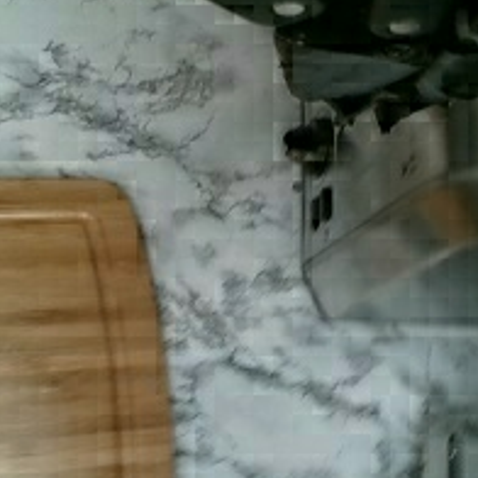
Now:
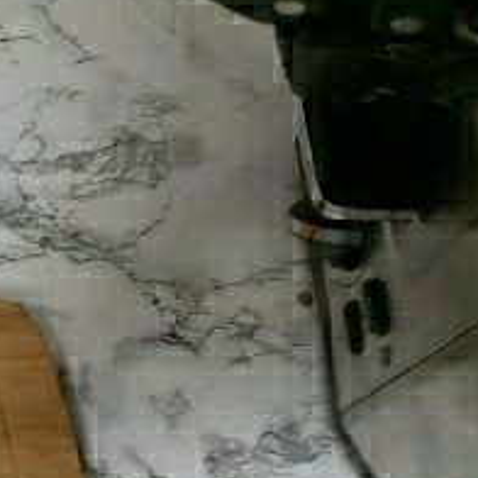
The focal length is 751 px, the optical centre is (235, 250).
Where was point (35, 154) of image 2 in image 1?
[125, 80]
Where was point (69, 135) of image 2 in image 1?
[147, 66]
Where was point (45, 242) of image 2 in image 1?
[131, 143]
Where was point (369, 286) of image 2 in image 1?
[324, 192]
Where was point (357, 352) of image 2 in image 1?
[315, 229]
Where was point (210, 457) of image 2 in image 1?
[226, 283]
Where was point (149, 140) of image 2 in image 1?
[201, 70]
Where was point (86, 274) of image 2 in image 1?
[156, 165]
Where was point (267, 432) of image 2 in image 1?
[262, 271]
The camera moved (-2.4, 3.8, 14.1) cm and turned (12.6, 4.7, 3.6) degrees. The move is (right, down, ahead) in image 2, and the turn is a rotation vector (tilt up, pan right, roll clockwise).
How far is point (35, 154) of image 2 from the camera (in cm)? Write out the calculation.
Match in image 1: (125, 80)
Lens distortion: small
Without the rotation = (125, 80) rotated by (-12.6, -4.7, -3.6) degrees = (59, 256)
Parallax in y = 256 − 154 = 102 px
Pixels from centre = 256 − 250 = 6 px
Depth = (focal length × move down − pixels from centre × move ahead) / parallax = (751 × 3.8 − 6 × 14.1) / 102 = (2853.8 − 84.6) / 102 = 2769.2 / 102 = 27.1 cm
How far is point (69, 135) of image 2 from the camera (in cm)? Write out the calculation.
Match in image 1: (147, 66)
Lens distortion: small
Without the rotation = (147, 66) rotated by (-12.6, -4.7, -3.6) degrees = (81, 241)
Parallax in y = 241 − 135 = 106 px
Pixels from centre = 241 − 250 = -9 px
Depth = (focal length × move down − pixels from centre × move ahead) / parallax = (751 × 3.8 − (-9) × 14.1) / 106 = (2853.8 − (-126.9)) / 106 = 2980.7 / 106 = 28.1 cm
